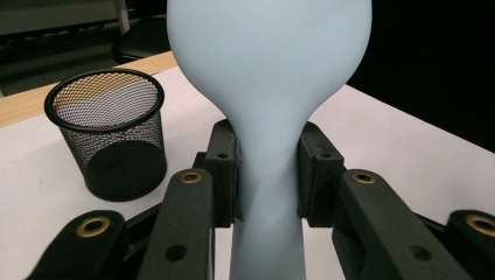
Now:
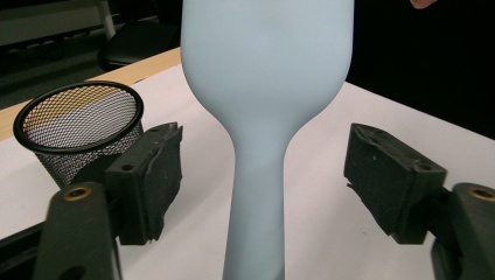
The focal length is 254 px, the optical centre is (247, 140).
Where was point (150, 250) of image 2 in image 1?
hidden
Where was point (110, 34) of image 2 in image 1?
[124, 28]
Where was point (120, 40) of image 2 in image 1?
[134, 34]
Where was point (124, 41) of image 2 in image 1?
[138, 36]
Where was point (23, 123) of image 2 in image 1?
[53, 102]
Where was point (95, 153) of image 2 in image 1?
[117, 135]
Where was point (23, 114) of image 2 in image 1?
[53, 94]
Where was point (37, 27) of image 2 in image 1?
[55, 17]
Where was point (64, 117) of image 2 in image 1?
[88, 100]
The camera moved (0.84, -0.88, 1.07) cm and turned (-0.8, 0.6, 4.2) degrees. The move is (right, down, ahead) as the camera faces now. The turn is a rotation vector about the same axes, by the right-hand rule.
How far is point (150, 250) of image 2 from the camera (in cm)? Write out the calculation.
Match in image 1: hidden, so can't triangulate
Estimated depth ~ 22.3 cm
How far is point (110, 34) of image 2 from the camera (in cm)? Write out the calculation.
Match in image 1: (124, 28)
Lens distortion: small
Corrected for the turn = (124, 28) rotated by (0.8, -0.6, -4.2) degrees = (112, 33)
Parallax in x = 112 - 110 = 2 px, too small to triangulate
Estimated depth ~ 152.6 cm
